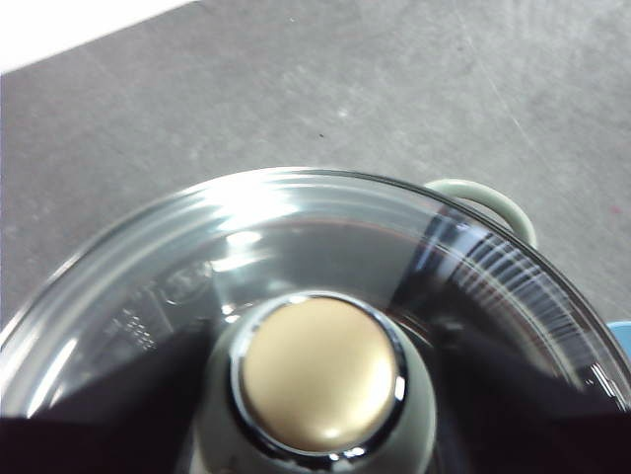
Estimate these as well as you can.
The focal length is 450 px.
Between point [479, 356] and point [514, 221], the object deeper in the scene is point [514, 221].
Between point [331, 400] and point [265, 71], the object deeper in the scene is point [265, 71].
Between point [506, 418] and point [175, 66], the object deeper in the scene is point [175, 66].
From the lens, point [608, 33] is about 555 millimetres away.
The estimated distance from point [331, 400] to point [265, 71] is 447 millimetres.
